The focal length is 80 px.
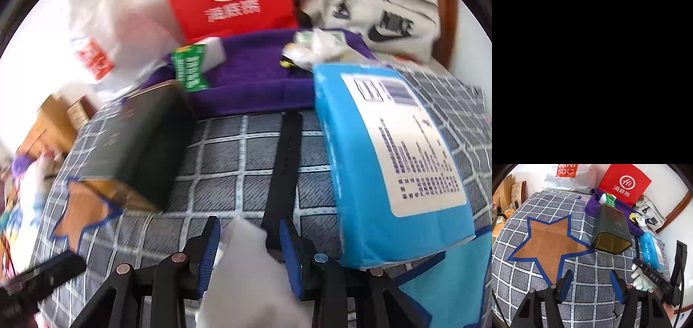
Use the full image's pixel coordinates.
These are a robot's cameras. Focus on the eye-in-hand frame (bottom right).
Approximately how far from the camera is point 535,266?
0.373 feet

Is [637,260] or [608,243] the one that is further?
[637,260]

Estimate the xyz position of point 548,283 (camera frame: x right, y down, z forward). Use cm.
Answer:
(-7.5, 5.4, 11.2)

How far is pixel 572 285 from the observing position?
0.125 meters

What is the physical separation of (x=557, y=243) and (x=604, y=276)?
12.1 cm

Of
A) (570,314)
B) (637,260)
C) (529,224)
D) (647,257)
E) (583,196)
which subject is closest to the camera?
(570,314)

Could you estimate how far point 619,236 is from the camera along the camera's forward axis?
137 mm

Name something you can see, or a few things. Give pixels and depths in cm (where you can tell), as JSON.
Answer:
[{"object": "white Miniso bag", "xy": [570, 175]}, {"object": "grey Nike bag", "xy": [651, 218], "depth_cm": 36.8}, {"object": "dark green tin", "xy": [611, 229], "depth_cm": 13.7}, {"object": "red paper bag", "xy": [625, 182]}]

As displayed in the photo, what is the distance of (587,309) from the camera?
115 millimetres

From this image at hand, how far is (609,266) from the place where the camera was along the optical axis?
6.79 inches

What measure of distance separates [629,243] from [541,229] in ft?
0.651

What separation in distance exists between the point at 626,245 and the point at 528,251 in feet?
0.675

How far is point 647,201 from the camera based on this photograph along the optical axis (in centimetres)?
31.2

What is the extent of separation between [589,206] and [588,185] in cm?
17.1

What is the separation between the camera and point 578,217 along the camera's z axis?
0.658ft

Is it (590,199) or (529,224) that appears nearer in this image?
(529,224)

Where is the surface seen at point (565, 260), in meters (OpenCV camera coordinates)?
(-0.049, 0.016, 0.141)

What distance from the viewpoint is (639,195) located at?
0.284 m
